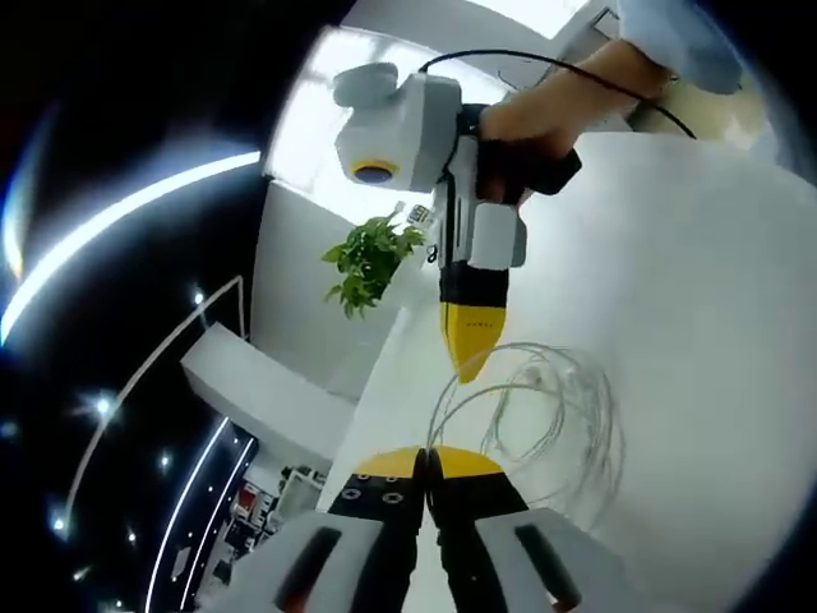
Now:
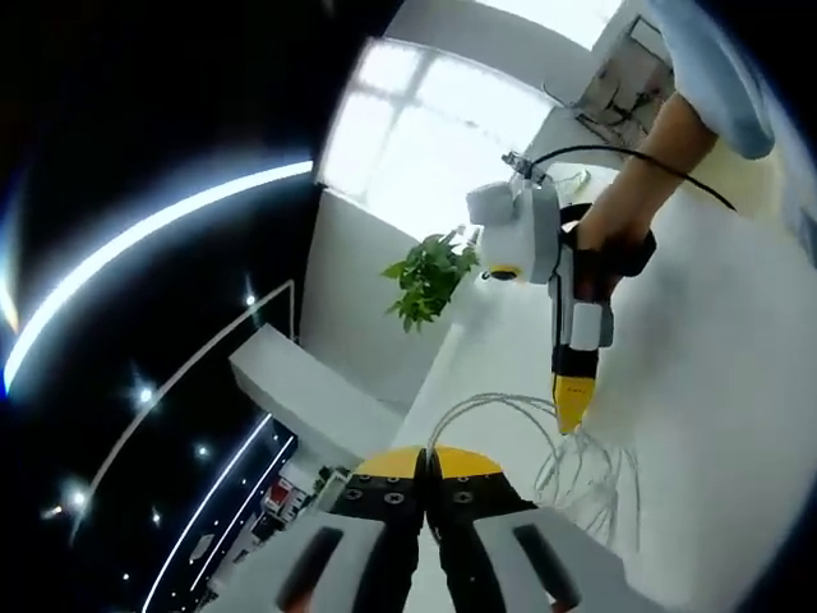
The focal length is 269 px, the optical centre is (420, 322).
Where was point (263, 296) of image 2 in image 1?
[211, 294]
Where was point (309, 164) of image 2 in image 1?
[257, 154]
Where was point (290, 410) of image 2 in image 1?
[246, 411]
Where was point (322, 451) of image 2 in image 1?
[283, 451]
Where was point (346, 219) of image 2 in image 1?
[293, 211]
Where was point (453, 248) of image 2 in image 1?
[394, 228]
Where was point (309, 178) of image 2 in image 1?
[257, 169]
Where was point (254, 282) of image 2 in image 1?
[202, 280]
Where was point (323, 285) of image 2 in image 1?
[271, 279]
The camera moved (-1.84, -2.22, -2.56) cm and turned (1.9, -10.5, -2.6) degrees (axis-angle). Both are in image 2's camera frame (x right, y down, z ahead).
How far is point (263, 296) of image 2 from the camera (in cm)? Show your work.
In image 1: (211, 294)
Lens distortion: too large to triangulate
Depth by eye ≈ 258.9 cm
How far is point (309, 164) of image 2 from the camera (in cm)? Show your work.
In image 1: (257, 154)
Lens distortion: too large to triangulate
Depth by eye ≈ 185.6 cm
